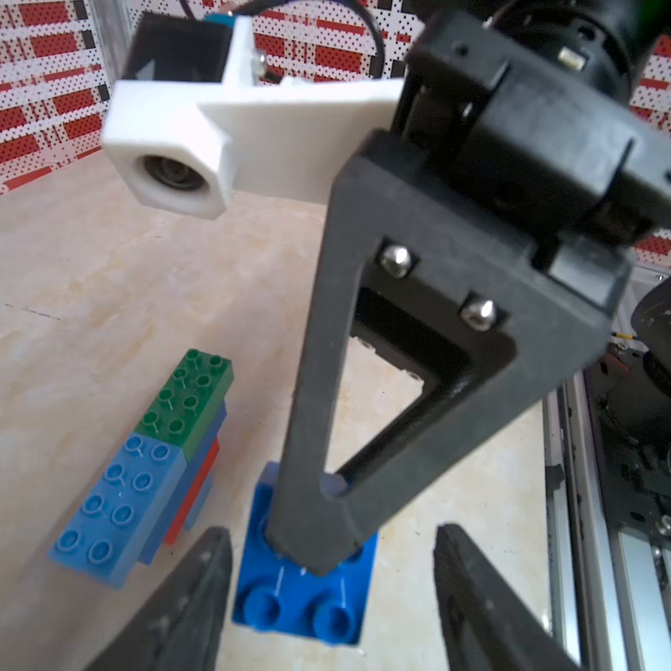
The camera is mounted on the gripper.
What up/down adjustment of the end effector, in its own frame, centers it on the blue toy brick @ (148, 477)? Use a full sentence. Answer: The up/down offset of the blue toy brick @ (148, 477) from the tool axis, in the gripper's frame, is 6.6 cm down.
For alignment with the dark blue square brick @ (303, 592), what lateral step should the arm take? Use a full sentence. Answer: To be in line with the dark blue square brick @ (303, 592), the fingertips should slide 0.7 cm left.
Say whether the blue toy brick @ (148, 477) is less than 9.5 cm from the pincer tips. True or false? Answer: false
